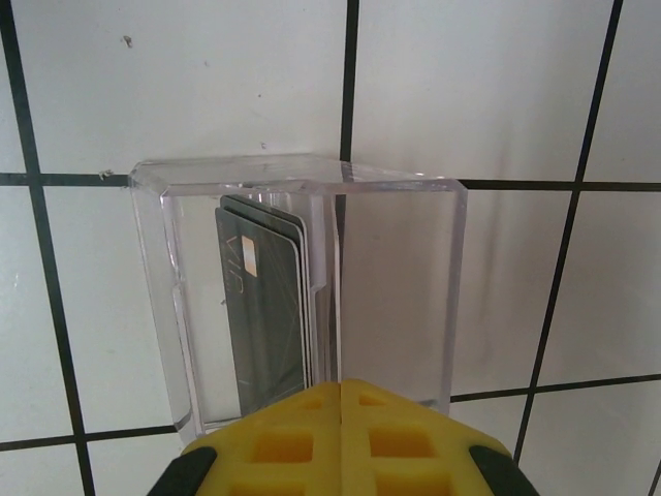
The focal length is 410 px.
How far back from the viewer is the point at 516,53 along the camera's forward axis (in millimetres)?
146

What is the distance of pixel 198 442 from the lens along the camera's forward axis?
0.214 feet

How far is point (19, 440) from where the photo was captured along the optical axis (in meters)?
0.152

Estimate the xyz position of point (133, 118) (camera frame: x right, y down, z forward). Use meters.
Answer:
(-0.062, -0.042, 0.128)

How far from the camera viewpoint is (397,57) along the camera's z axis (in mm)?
138

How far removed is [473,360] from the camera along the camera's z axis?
0.607 ft

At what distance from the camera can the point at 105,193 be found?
13.3 centimetres

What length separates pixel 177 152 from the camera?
13.3 centimetres

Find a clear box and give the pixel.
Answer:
(300, 289)

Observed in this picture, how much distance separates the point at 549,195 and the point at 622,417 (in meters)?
0.141

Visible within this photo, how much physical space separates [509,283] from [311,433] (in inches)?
5.35

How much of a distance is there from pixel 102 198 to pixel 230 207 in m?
0.044

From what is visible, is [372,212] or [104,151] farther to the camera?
[372,212]

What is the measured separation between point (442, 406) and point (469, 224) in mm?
87

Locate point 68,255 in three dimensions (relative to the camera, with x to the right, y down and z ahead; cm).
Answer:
(-8.8, 0.1, 13.6)

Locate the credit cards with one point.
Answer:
[262,311]

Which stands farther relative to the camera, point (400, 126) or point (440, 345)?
point (440, 345)

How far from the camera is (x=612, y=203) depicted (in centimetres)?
17.5

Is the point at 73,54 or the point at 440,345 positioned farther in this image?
the point at 440,345
